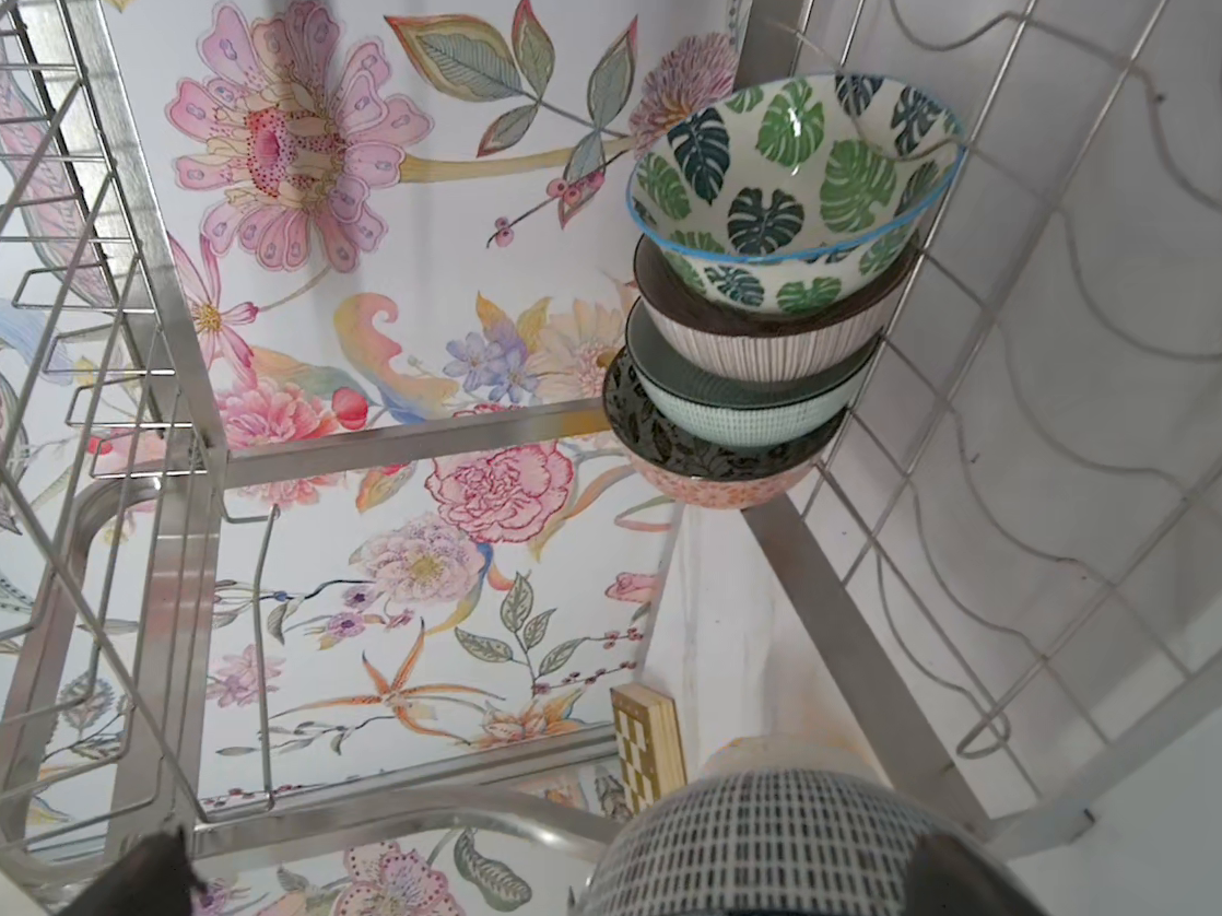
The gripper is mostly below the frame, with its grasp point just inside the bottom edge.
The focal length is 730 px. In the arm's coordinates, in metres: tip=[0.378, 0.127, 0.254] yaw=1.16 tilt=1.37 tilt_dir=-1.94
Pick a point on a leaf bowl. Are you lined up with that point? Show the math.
Leaf bowl: at (779, 195)
Where the gripper would land if lowered straight down: right of the image
Offset right in the image ≈ -0.259 m
Offset up in the image ≈ 0.026 m
Image right, in the arm's axes = (cos(yaw), sin(yaw)) = (cos(1.16), sin(1.16)) = (0.399, 0.917)
Image up, in the arm's axes = (-sin(yaw), cos(yaw)) = (-0.917, 0.399)
Move = offset right × image right + offset up × image up = -0.259 × (0.399, 0.917) + 0.026 × (-0.917, 0.399) = (-0.127, -0.227) m
Goal = tip + move = (0.378, 0.127) + (-0.127, -0.227) = (0.251, -0.100) m
Distance to move = √((-0.127)² + (-0.227)²) = 0.260 m
Lined up (within 0.02 m)? 0.260 ≥ 0.02, so no
